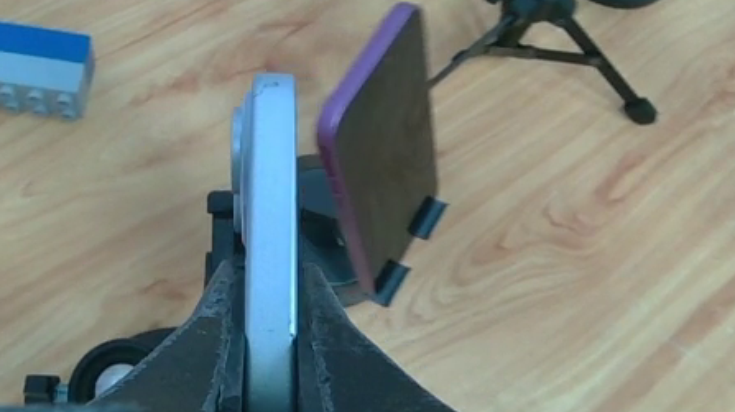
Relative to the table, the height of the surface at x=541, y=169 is 0.0 cm.
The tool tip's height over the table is 24.6 cm.
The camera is 39.0 cm above the table.
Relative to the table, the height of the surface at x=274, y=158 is 28.7 cm.
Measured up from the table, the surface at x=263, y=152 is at 28.6 cm.
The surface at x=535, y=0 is 7.2 cm above the table.
